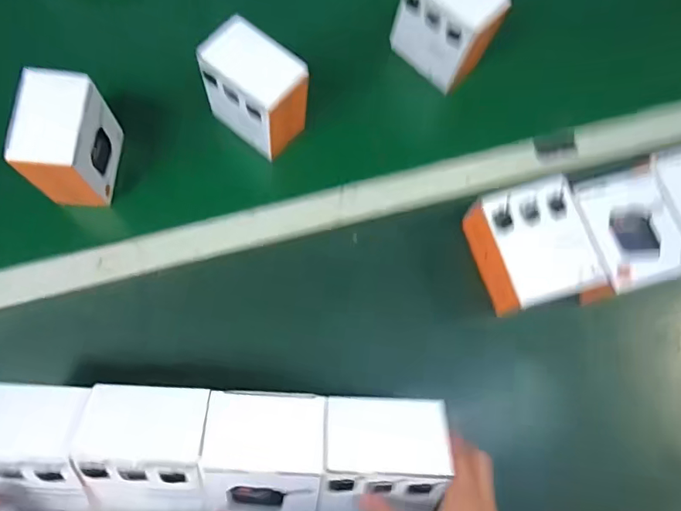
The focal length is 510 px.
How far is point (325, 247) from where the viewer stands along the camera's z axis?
0.597 metres

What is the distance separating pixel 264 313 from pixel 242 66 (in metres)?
0.269

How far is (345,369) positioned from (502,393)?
178 millimetres

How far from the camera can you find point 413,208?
0.604 meters

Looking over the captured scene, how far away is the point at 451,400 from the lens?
1.964 ft

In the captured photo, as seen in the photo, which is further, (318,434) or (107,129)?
(107,129)

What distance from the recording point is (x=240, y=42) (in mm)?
505

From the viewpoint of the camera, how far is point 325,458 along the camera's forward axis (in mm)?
395

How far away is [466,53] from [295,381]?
1.384 ft

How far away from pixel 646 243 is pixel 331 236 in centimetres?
32.6

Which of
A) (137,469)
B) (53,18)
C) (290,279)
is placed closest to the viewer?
(137,469)

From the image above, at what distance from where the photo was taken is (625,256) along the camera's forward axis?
53.5cm

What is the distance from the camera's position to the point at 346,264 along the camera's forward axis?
0.605m

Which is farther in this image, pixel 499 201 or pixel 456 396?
pixel 456 396

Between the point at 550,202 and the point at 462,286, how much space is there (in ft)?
0.433

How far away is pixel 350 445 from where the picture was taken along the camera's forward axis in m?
0.406

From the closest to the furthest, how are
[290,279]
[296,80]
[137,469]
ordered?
[137,469] → [296,80] → [290,279]

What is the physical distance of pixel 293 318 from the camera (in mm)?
594

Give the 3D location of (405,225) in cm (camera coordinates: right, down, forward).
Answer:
(7.5, -3.6, 60.7)

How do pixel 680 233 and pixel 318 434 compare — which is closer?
pixel 318 434

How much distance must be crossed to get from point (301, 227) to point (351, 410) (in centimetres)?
23.5

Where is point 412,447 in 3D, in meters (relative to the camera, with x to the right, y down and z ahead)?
(0.056, 0.153, 0.413)

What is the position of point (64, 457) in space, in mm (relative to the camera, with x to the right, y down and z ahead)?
(-214, 156, 384)
